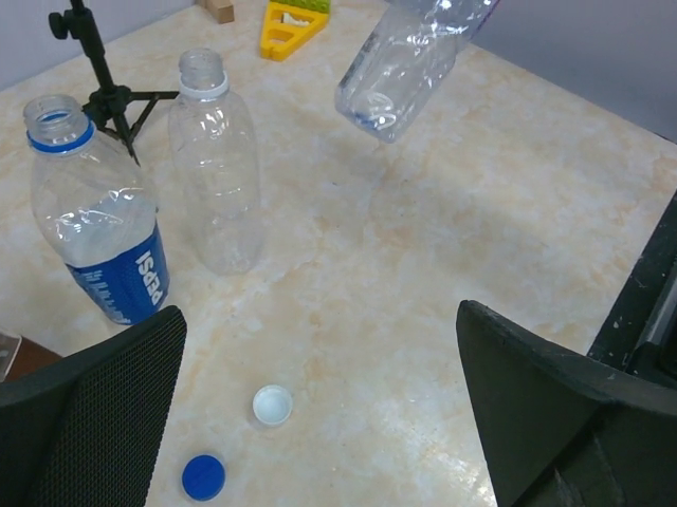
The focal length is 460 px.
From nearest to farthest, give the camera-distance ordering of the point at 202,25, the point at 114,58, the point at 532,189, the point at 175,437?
1. the point at 175,437
2. the point at 532,189
3. the point at 114,58
4. the point at 202,25

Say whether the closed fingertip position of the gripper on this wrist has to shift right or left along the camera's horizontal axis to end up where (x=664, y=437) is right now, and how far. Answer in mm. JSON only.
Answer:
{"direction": "right", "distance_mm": 50}

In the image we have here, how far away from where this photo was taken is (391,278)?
0.45 m

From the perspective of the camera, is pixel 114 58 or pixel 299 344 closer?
pixel 299 344

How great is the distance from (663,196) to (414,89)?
0.43 metres

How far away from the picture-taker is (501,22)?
2.367 ft

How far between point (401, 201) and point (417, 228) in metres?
0.04

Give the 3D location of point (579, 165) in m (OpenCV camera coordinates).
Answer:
(0.298, -0.110, 0.575)

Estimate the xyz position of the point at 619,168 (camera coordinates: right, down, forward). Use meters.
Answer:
(0.350, -0.106, 0.579)

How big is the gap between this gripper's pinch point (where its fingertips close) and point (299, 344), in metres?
0.26

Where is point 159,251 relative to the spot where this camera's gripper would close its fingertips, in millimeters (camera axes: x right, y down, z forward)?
(-118, -20, 161)

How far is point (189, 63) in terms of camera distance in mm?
278

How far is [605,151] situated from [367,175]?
31.9cm

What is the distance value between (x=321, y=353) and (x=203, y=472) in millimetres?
132

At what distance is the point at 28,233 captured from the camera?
437mm

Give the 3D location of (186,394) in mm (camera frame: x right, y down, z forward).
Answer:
(-125, 116, 369)

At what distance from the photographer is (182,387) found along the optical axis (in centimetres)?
37.1

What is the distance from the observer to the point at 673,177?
0.58m

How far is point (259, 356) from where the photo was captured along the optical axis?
1.291 ft

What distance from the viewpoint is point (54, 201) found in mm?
233

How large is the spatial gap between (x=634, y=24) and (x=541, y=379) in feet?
2.33

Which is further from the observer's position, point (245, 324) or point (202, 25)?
point (202, 25)

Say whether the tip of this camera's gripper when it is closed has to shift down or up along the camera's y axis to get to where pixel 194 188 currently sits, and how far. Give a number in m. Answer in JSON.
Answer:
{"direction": "up", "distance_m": 0.068}

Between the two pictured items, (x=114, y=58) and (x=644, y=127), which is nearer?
(x=114, y=58)

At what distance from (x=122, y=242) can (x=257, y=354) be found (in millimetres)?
167

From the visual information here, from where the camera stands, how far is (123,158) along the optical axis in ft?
0.83

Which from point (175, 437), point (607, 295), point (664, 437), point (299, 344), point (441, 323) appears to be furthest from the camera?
point (607, 295)
